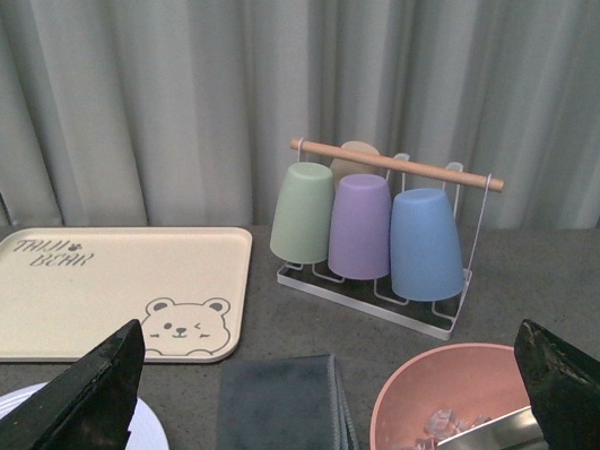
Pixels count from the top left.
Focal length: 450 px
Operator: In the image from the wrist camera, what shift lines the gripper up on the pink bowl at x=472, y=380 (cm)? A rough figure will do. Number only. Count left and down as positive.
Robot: [-15, 23]
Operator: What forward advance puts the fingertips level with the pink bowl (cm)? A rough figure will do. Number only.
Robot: 19
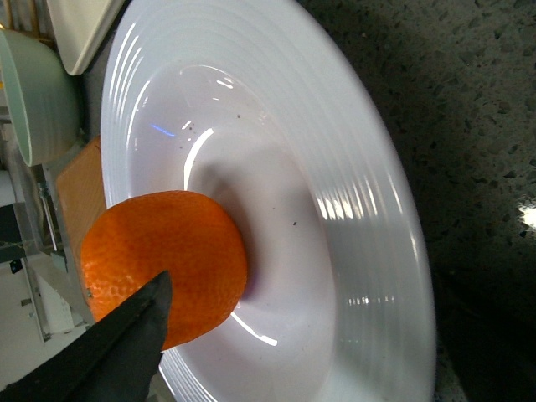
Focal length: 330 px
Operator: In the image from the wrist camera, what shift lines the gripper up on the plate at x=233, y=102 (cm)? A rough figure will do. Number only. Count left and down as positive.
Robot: [2, -4]
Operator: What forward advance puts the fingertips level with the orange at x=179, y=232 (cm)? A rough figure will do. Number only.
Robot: 4
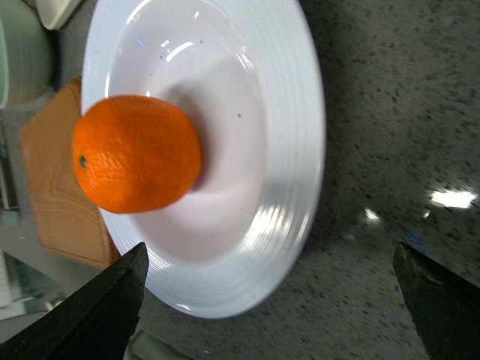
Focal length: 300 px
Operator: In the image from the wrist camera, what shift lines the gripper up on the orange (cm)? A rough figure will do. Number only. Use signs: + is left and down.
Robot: [6, -1]
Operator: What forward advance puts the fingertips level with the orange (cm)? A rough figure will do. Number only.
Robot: 6
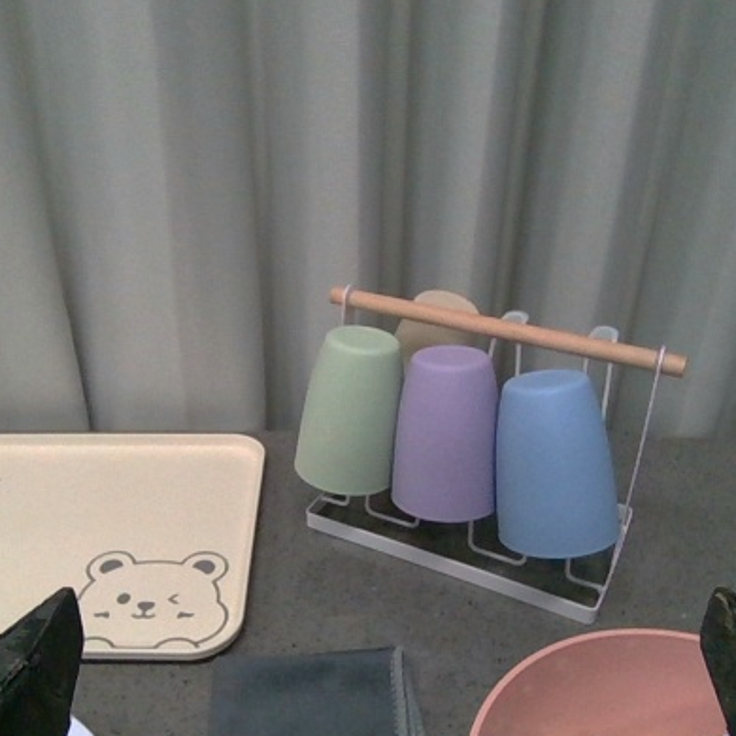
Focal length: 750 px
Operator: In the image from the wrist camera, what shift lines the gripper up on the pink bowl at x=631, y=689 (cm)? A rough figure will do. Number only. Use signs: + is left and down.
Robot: [-15, 23]
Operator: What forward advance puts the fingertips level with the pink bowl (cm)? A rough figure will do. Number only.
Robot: 19
